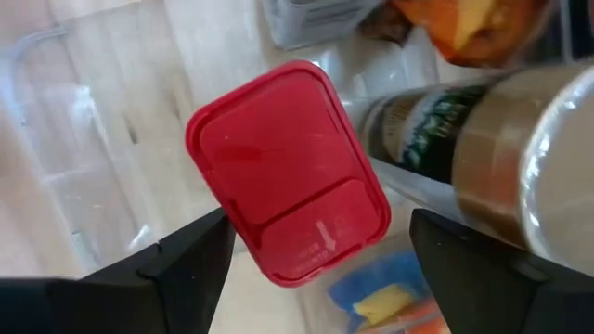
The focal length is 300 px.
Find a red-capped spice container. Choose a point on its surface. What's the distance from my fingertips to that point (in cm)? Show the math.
Where the fingertips would meet: pixel (326, 219), depth ≈ 10.9 cm
Red-capped spice container: pixel (289, 172), depth ≈ 9.1 cm
Forward = object depth - fingertip depth = 9.1 - 10.9 = -1.8 cm
Right of the fingertips ≈ -1.3 cm
Down from the fingertips ≈ -1.7 cm
Straight-line distance = √(forward² + right² + down²) = √((-1.8)² + (-1.3)² + (-1.7)²) = 2.8 cm
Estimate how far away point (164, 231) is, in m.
0.177
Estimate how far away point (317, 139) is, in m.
0.090
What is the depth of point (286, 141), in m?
0.089
